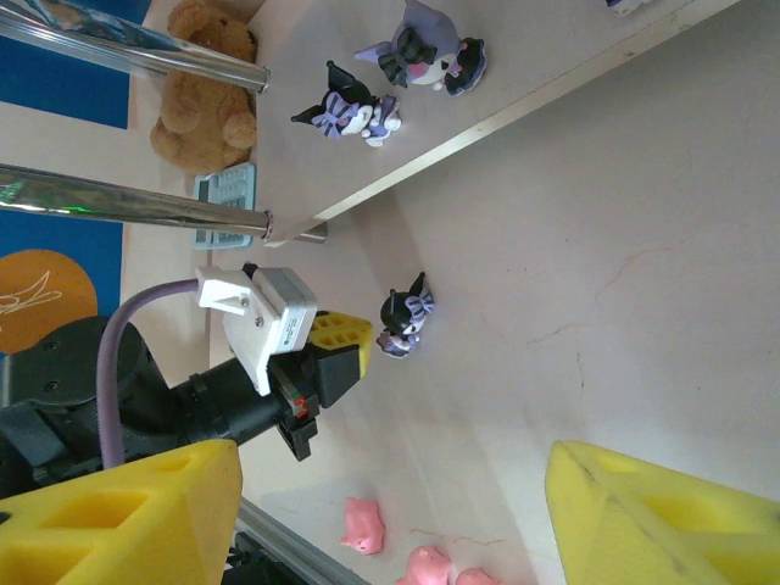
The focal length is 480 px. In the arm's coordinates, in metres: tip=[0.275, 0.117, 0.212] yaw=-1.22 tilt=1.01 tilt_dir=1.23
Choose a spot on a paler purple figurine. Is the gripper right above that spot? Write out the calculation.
Paler purple figurine: pixel (350, 110)
Spot straight below the gripper: (732, 395)
Offset right in the picture ≈ -0.164 m
Offset up in the picture ≈ 0.168 m
Picture right, in the arm's axes = (cos(yaw), sin(yaw)) = (cos(-1.22), sin(-1.22)) = (0.344, -0.939)
Picture up, in the arm's axes = (-sin(yaw), cos(yaw)) = (0.939, 0.344)
Move = offset right × picture right + offset up × picture up = -0.164 × (0.344, -0.939) + 0.168 × (0.939, 0.344) = (0.101, 0.212) m
Goal = tip + move = (0.275, 0.117) + (0.101, 0.212) = (0.376, 0.329) m
Distance to move = √(0.101² + 0.212²) = 0.235 m
Lined up (within 0.02 m)? 0.235 ≥ 0.02, so no
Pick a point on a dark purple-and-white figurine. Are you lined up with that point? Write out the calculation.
Dark purple-and-white figurine: pixel (405, 310)
Spot straight below the gripper: (732, 395)
Offset right in the picture ≈ -0.201 m
Offset up in the picture ≈ 0.048 m
Picture right, in the arm's axes = (cos(yaw), sin(yaw)) = (cos(-1.22), sin(-1.22)) = (0.344, -0.939)
Picture up, in the arm's axes = (-sin(yaw), cos(yaw)) = (0.939, 0.344)
Move = offset right × picture right + offset up × picture up = -0.201 × (0.344, -0.939) + 0.048 × (0.939, 0.344) = (-0.024, 0.205) m
Goal = tip + move = (0.275, 0.117) + (-0.024, 0.205) = (0.251, 0.322) m
Distance to move = √((-0.024)² + 0.205²) = 0.206 m
Lined up (within 0.02 m)? 0.206 ≥ 0.02, so no
